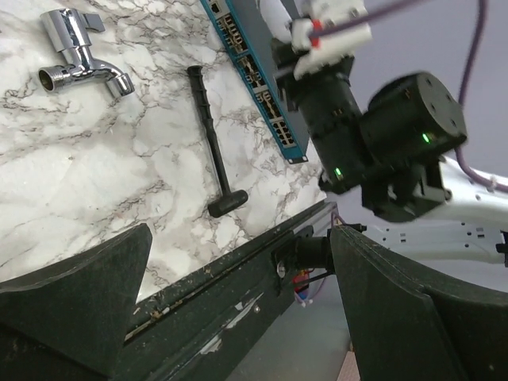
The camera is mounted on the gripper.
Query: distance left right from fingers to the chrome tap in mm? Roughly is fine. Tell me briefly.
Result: 151 millimetres left.
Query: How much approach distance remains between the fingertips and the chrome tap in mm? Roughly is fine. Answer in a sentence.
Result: It's 189 millimetres.
